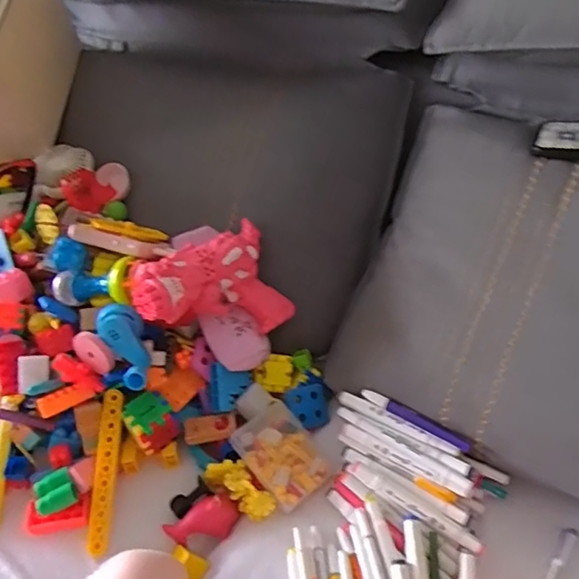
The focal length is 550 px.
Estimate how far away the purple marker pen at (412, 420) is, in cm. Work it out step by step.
Edge pixels: (362, 389), (470, 449)
Actual size across the line of sight ≈ 13.7 cm
Apparent size = √((470 − 362)² + (449 − 389)²) = 124 px
Distance from the camera = focal length × actual size ÷ apparent size = 550 × 13.7 ÷ 124 = 60.8 cm
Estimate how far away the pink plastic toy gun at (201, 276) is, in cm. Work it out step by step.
Edge pixels: (131, 301), (260, 246)
Actual size across the line of sight ≈ 17.0 cm
Apparent size = √((260 − 131)² + (301 − 246)²) = 140 px
Distance from the camera = focal length × actual size ÷ apparent size = 550 × 17.0 ÷ 140 = 66.8 cm
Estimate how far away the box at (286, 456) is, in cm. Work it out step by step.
Edge pixels: (252, 418), (312, 494)
Actual size across the line of sight ≈ 11.4 cm
Apparent size = √((312 − 252)² + (494 − 418)²) = 97 px
Distance from the camera = focal length × actual size ÷ apparent size = 550 × 11.4 ÷ 97 = 64.6 cm
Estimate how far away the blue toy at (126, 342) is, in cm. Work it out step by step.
Edge pixels: (103, 307), (145, 387)
Actual size across the line of sight ≈ 10.7 cm
Apparent size = √((145 − 103)² + (387 − 307)²) = 90 px
Distance from the camera = focal length × actual size ÷ apparent size = 550 × 10.7 ÷ 90 = 65.4 cm
